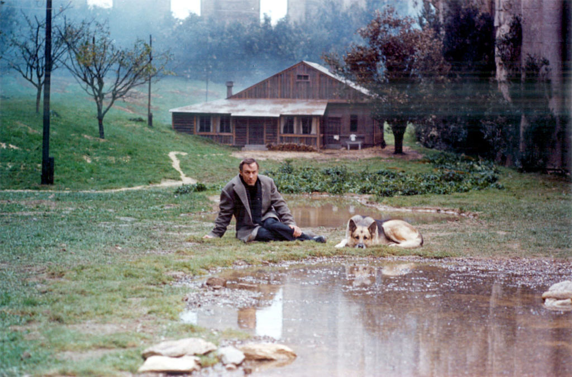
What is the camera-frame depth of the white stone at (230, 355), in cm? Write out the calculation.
Edge pixels: (217, 355), (244, 355)
Physical size across the view: about 20.9 cm
Apparent size = 244 - 217 = 27 px
Focal length: about 570 px
Depth = focal length * physical size / apparent size = 570 * 20.9 / 27 = 441.2 cm
